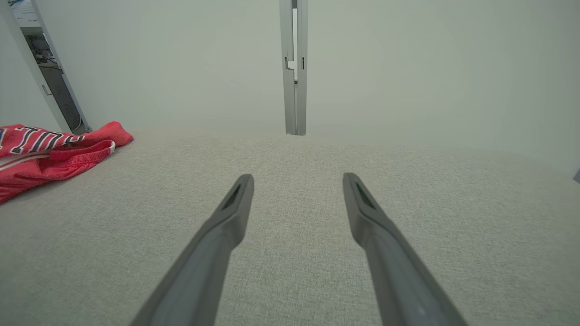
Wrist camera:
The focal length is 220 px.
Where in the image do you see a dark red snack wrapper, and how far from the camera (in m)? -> I can't tell, because I don't see any dark red snack wrapper.
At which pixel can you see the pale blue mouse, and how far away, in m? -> I can't find the pale blue mouse in this picture.
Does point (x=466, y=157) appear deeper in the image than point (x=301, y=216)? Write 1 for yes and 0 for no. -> 1
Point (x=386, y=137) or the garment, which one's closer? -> The garment
